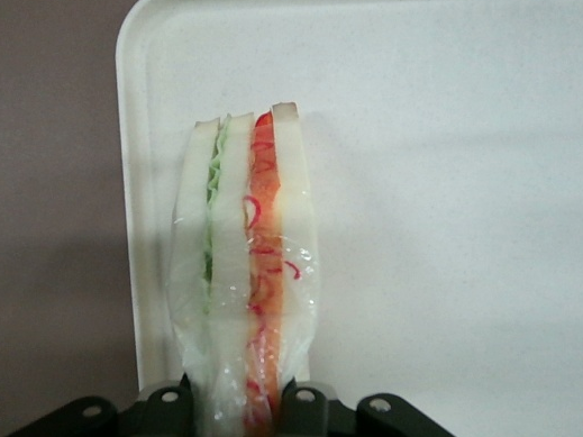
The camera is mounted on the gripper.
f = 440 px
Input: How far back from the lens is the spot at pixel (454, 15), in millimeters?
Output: 205 mm.
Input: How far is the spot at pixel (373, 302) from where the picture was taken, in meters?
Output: Looks like 0.218 m.
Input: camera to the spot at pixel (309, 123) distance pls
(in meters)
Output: Approximately 0.211 m.
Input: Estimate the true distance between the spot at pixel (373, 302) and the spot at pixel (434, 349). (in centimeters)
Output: About 3.9 cm, straight-line.
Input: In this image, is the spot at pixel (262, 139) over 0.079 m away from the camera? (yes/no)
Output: Yes
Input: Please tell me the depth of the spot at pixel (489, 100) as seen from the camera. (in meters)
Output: 0.208 m from the camera.
